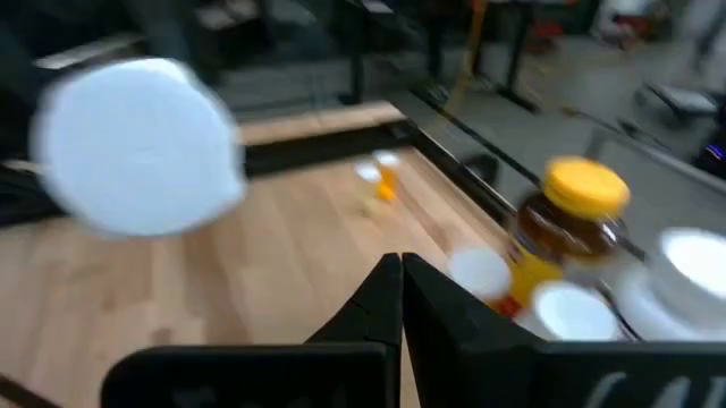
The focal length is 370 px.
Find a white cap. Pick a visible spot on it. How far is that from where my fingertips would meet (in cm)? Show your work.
Where the fingertips would meet: at (406, 267), depth: about 10.9 cm
White cap: at (478, 265), depth: about 26.5 cm
Ahead = object depth - fingertip depth = 26.5 - 10.9 = 15.6 cm
Right of the fingertips: about 6.7 cm
Down from the fingertips: about 2.6 cm
Straight-line distance = sqrt(ahead^2 + right^2 + down^2) = sqrt(15.6^2 + 6.7^2 + 2.6^2) = 17.2 cm
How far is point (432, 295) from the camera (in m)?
0.076
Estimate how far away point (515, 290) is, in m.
0.269
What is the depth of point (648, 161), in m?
2.379
